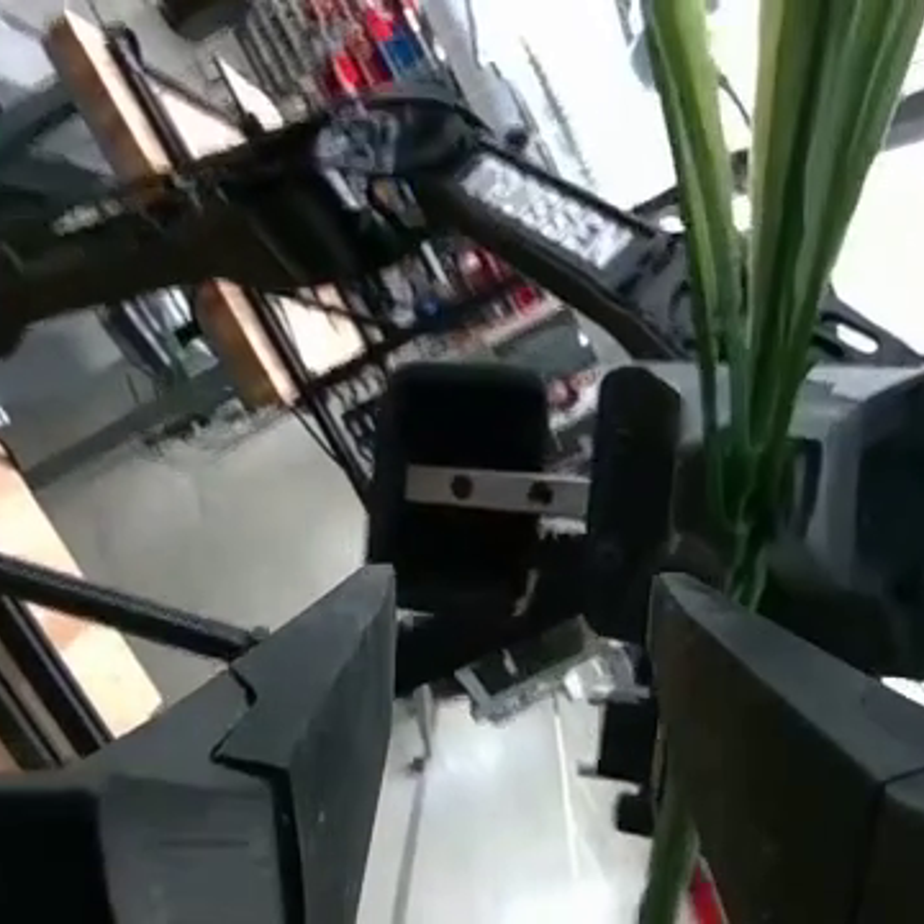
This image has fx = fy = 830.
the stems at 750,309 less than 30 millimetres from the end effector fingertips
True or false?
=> false
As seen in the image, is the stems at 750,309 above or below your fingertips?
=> above
